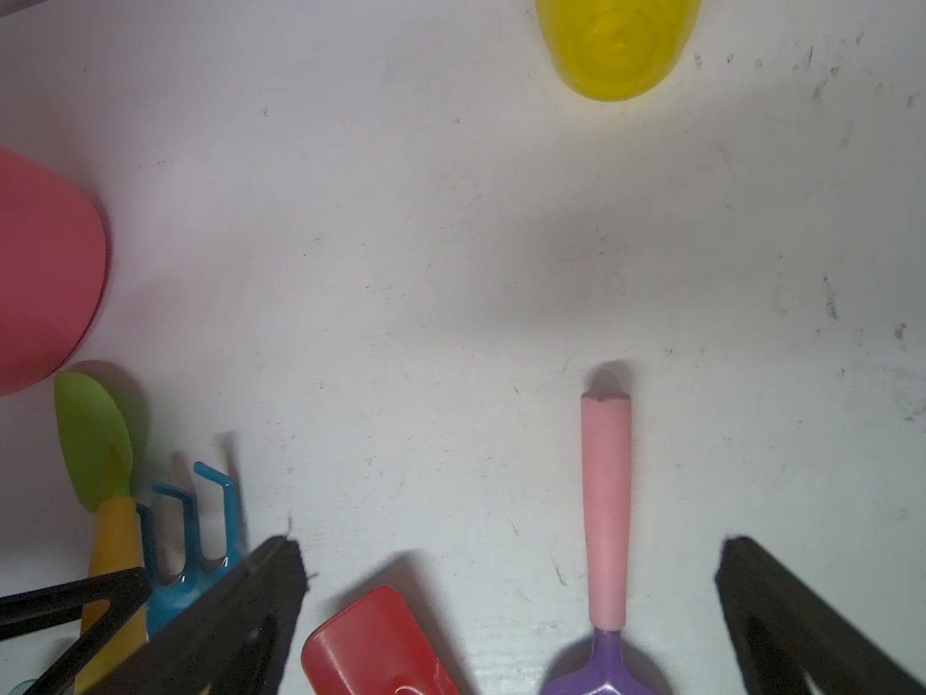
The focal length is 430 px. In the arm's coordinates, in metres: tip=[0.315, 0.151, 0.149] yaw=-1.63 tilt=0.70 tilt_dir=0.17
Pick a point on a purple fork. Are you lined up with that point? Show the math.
Purple fork: at (605, 504)
Going straight down, the gripper lands at: (562, 473)
Error right in the picture ≈ 0.022 m
Error up in the picture ≈ -0.011 m
Picture right, in the arm's axes = (cos(yaw), sin(yaw)) = (cos(-1.63), sin(-1.63)) = (-0.059, -0.998)
Picture up, in the arm's axes = (-sin(yaw), cos(yaw)) = (0.998, -0.059)
Move = error right × picture right + error up × picture up = 0.022 × (-0.059, -0.998) + (-0.011) × (0.998, -0.059) = (-0.012, -0.021) m
New position = tip + move = (0.315, 0.151) + (-0.012, -0.021) = (0.303, 0.130) m
Length of the move = √((-0.012)² + (-0.021)²) = 0.024 m
Lined up (within 0.02 m)? 0.024 ≥ 0.02, so no
